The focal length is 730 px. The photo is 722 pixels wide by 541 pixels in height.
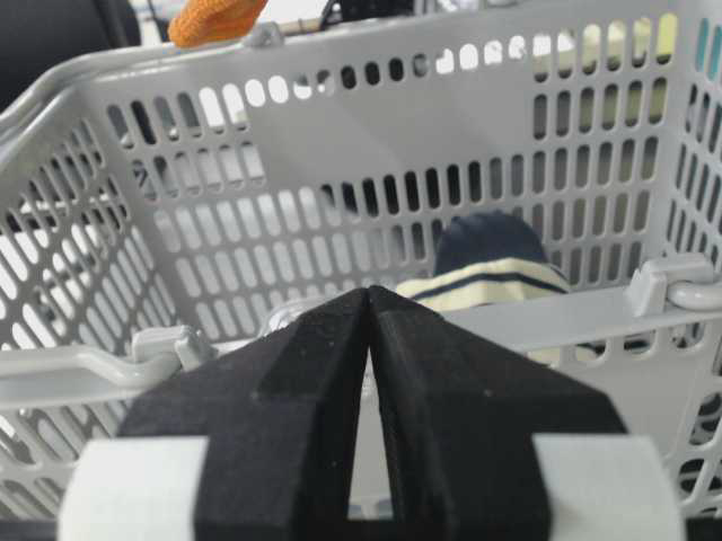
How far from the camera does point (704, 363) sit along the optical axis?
0.260m

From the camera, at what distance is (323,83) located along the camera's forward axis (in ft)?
1.590

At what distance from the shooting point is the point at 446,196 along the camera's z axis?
1.722 ft

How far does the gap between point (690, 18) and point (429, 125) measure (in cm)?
17.5

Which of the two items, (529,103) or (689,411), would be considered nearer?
(689,411)

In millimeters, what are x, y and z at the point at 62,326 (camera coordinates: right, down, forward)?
(-164, 25, 409)

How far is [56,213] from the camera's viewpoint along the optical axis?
41.7 cm

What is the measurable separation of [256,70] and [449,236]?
0.557 feet

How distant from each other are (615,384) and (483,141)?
27.7 centimetres

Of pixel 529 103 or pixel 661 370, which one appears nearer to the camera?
pixel 661 370

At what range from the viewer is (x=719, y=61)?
444 millimetres

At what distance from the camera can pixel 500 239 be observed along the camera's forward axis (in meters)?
0.481

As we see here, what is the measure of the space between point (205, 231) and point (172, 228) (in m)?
0.025

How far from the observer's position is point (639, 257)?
55.4 cm

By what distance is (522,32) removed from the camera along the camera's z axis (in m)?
0.462

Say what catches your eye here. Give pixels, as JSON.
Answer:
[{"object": "cloth", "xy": [214, 17]}]

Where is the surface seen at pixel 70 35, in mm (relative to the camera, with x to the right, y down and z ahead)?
(-354, -305, 907)

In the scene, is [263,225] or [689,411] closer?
[689,411]
